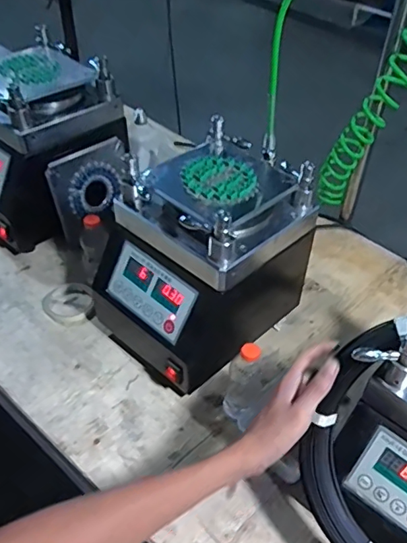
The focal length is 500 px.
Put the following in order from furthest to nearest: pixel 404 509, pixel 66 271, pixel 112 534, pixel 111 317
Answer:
1. pixel 66 271
2. pixel 111 317
3. pixel 404 509
4. pixel 112 534

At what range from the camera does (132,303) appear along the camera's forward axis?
2.491ft

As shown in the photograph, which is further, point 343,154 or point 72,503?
point 343,154

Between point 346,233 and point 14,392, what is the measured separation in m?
0.735

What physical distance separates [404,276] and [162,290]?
537 mm

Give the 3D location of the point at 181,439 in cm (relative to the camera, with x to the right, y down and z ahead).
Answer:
(-3.2, 24.9, 71.6)

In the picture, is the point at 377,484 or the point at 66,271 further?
the point at 66,271

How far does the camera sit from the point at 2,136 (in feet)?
3.080

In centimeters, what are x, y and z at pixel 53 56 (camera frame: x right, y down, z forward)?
(-28.1, -40.1, 104.7)

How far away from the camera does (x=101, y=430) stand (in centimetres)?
73.0

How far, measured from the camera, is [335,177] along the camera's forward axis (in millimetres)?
1062

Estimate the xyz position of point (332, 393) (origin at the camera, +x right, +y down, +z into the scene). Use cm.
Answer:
(14.4, 13.6, 53.0)

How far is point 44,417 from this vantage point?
0.745 m

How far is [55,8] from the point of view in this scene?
60.56 inches

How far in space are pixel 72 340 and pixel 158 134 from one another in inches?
19.06

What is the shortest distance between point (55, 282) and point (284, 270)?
0.435 meters

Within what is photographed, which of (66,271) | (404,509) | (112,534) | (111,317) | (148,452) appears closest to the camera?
(112,534)

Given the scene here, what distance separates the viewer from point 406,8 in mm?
841

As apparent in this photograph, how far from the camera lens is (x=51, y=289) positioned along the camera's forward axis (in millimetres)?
949

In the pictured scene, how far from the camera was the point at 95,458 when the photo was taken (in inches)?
27.39

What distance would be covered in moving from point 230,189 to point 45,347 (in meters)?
0.414

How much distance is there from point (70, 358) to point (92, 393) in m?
0.085

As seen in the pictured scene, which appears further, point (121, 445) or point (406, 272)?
point (406, 272)
